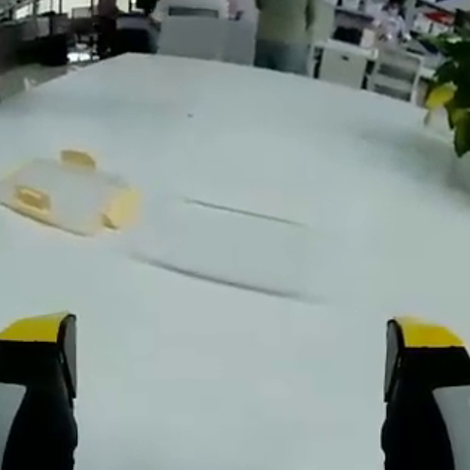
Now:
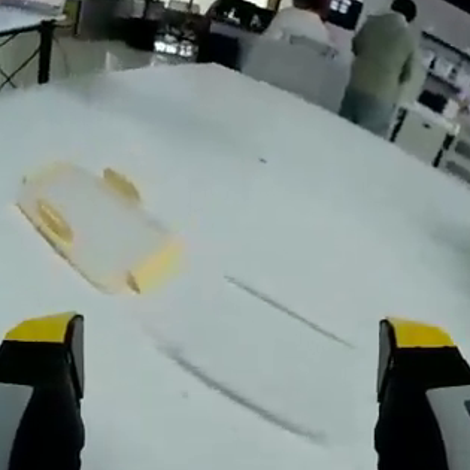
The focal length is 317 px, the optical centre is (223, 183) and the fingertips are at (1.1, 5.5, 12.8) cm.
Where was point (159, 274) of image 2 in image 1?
[128, 212]
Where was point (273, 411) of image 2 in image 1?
[252, 283]
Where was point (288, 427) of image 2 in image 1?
[267, 292]
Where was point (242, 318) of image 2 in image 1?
[206, 225]
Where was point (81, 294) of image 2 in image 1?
[66, 244]
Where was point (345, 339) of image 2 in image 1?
[304, 223]
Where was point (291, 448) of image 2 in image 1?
[273, 309]
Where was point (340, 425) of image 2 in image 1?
[318, 283]
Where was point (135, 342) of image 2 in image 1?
[118, 263]
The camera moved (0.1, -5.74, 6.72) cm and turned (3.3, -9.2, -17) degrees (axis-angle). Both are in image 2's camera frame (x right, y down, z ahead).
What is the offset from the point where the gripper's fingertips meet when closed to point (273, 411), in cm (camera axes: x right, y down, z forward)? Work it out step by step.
In image 1: (252, 283)
Lens distortion: too large to triangulate
Estimated depth ≈ 19.4 cm
Right of the camera ≈ 3.8 cm
Down from the camera ≈ 17.4 cm
Offset = (right, down, depth) - fingertips = (3.8, 17.4, 19.4) - (1.1, 5.5, 12.8) = (2.7, 11.9, 6.6) cm
Between the fingers? no
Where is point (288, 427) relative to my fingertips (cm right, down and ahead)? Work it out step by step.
In image 1: (267, 292)
Lens distortion: too large to triangulate
Estimated depth ≈ 18.3 cm
Right of the camera ≈ 4.9 cm
Down from the camera ≈ 18.5 cm
Offset = (right, down, depth) - fingertips = (4.9, 18.5, 18.3) - (1.1, 5.5, 12.8) = (3.8, 13.0, 5.5) cm
Between the fingers? no
